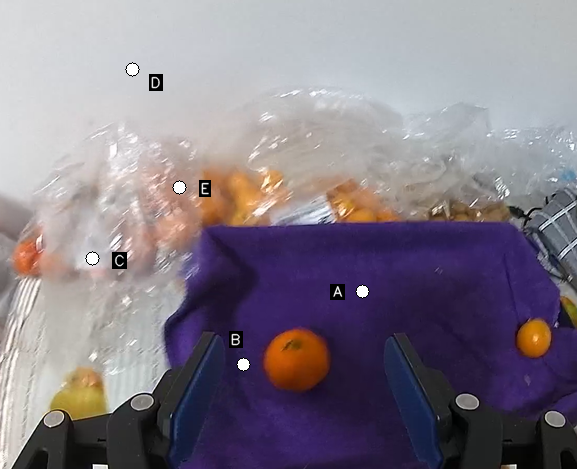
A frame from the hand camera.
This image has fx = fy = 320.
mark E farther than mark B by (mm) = 56
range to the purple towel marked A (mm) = 266
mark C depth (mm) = 242
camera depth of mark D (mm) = 270
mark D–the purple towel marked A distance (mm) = 314
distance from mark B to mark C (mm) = 160
